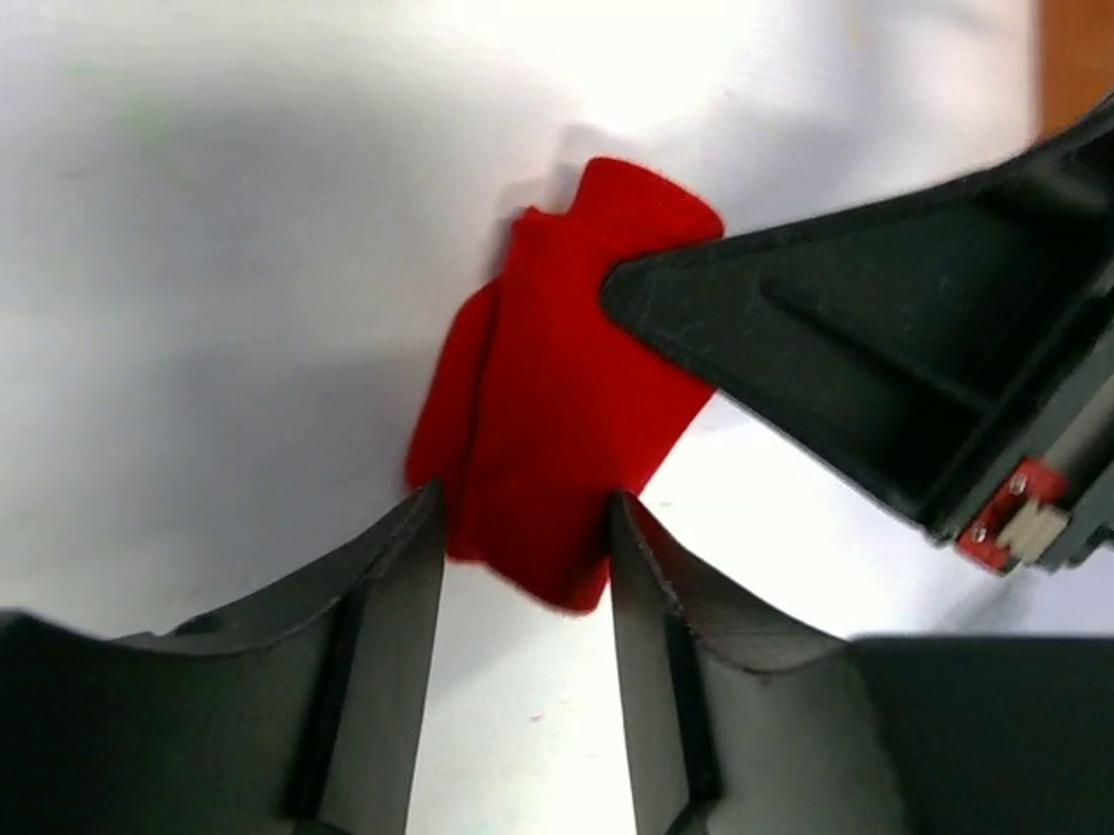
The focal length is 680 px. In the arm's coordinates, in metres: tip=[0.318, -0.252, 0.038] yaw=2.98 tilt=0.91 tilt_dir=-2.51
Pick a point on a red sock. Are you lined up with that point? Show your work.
Red sock: pixel (578, 416)
Where the gripper would land if lowered vertically: (509, 494)
Offset right in the picture ≈ 0.012 m
Offset up in the picture ≈ 0.018 m
Picture right, in the arm's axes = (cos(yaw), sin(yaw)) = (cos(2.98), sin(2.98)) = (-0.987, 0.161)
Picture up, in the arm's axes = (-sin(yaw), cos(yaw)) = (-0.161, -0.987)
Move = offset right × picture right + offset up × picture up = 0.012 × (-0.987, 0.161) + 0.018 × (-0.161, -0.987) = (-0.015, -0.016) m
New position = tip + move = (0.318, -0.252) + (-0.015, -0.016) = (0.303, -0.268) m
Distance to move = √((-0.015)² + (-0.016)²) = 0.022 m
Lined up (within 0.02 m)? 0.022 ≥ 0.02, so no
